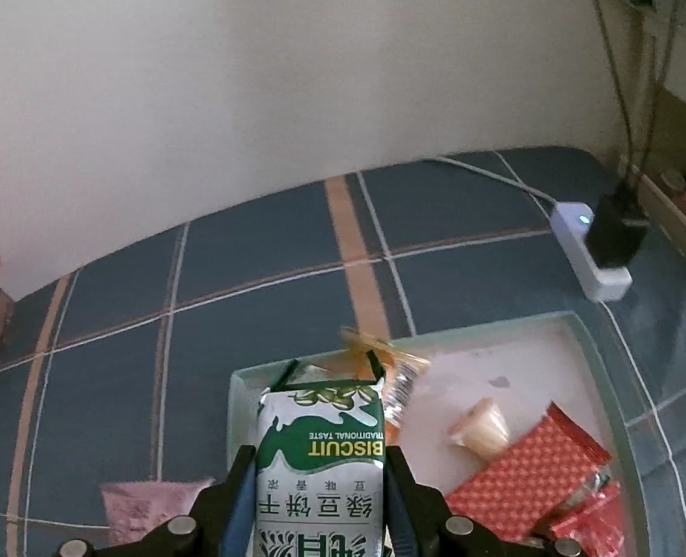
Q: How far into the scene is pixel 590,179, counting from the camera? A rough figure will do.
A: 43 cm
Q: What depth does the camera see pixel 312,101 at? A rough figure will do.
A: 42 cm
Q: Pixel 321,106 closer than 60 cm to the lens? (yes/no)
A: Yes
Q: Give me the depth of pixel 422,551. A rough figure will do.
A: 6 cm
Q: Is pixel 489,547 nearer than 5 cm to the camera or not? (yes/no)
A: No
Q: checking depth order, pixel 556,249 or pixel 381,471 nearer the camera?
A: Pixel 381,471
